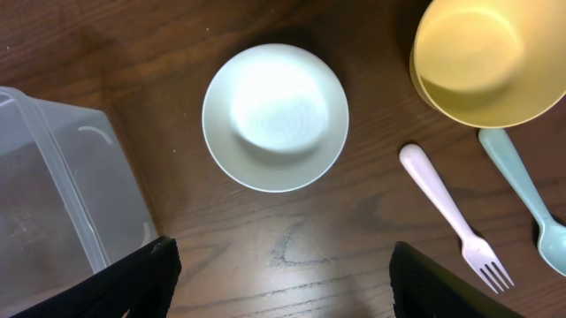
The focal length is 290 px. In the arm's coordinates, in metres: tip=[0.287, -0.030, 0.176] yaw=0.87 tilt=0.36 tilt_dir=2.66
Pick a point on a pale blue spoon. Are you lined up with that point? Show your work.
Pale blue spoon: pixel (496, 141)
Where the gripper would land: (296, 186)
Error right in the picture ≈ 0.180 m
Error up in the picture ≈ 0.038 m
Picture right, in the arm's axes = (cos(yaw), sin(yaw)) = (cos(0.87), sin(0.87)) = (0.645, 0.764)
Picture up, in the arm's axes = (-sin(yaw), cos(yaw)) = (-0.764, 0.645)
Move = error right * picture right + error up * picture up = 0.180 * (0.645, 0.764) + 0.038 * (-0.764, 0.645) = (0.087, 0.162) m
New position = tip + move = (0.287, -0.030) + (0.087, 0.162) = (0.374, 0.132) m
Length of the move = sqrt(0.087^2 + 0.162^2) = 0.184 m
Lined up (within 0.02 m)? 0.184 >= 0.02, so no
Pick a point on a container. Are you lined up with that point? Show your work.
Container: pixel (75, 220)
Where the gripper would land: (296, 186)
Error right in the picture ≈ -0.153 m
Error up in the picture ≈ -0.017 m
Picture right, in the arm's axes = (cos(yaw), sin(yaw)) = (cos(0.87), sin(0.87)) = (0.645, 0.764)
Picture up, in the arm's axes = (-sin(yaw), cos(yaw)) = (-0.764, 0.645)
Move = error right * picture right + error up * picture up = -0.153 * (0.645, 0.764) + (-0.017) * (-0.764, 0.645) = (-0.086, -0.128) m
New position = tip + move = (0.287, -0.030) + (-0.086, -0.128) = (0.201, -0.158) m
Length of the move = sqrt((-0.086)^2 + (-0.128)^2) = 0.154 m
Lined up (within 0.02 m)? 0.154 >= 0.02, so no
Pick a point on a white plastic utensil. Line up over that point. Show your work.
White plastic utensil: pixel (478, 254)
Where the gripper would land: (296, 186)
Error right in the picture ≈ 0.173 m
Error up in the picture ≈ -0.070 m
Picture right, in the arm's axes = (cos(yaw), sin(yaw)) = (cos(0.87), sin(0.87)) = (0.645, 0.764)
Picture up, in the arm's axes = (-sin(yaw), cos(yaw)) = (-0.764, 0.645)
Move = error right * picture right + error up * picture up = 0.173 * (0.645, 0.764) + (-0.070) * (-0.764, 0.645) = (0.165, 0.087) m
New position = tip + move = (0.287, -0.030) + (0.165, 0.087) = (0.452, 0.057) m
Length of the move = sqrt(0.165^2 + 0.087^2) = 0.187 m
Lined up to begin with (within 0.02 m)? 0.187 >= 0.02, so no
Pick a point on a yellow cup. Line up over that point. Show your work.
Yellow cup: pixel (488, 54)
Where the gripper would land: (296, 186)
Error right in the picture ≈ 0.169 m
Error up in the picture ≈ 0.115 m
Picture right, in the arm's axes = (cos(yaw), sin(yaw)) = (cos(0.87), sin(0.87)) = (0.645, 0.764)
Picture up, in the arm's axes = (-sin(yaw), cos(yaw)) = (-0.764, 0.645)
Move = error right * picture right + error up * picture up = 0.169 * (0.645, 0.764) + 0.115 * (-0.764, 0.645) = (0.021, 0.203) m
New position = tip + move = (0.287, -0.030) + (0.021, 0.203) = (0.308, 0.173) m
Length of the move = sqrt(0.021^2 + 0.203^2) = 0.204 m
Lined up to begin with (within 0.02 m)? 0.204 >= 0.02, so no
